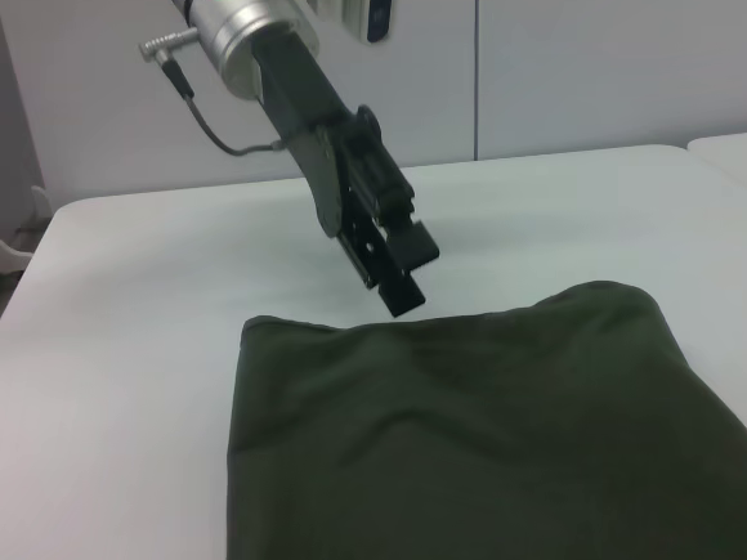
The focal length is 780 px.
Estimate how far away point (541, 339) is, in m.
0.458
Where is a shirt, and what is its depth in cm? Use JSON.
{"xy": [502, 449], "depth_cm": 37.7}
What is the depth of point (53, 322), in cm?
51.5
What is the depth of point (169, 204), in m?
0.701
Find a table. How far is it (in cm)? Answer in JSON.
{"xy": [130, 295], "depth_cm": 54.6}
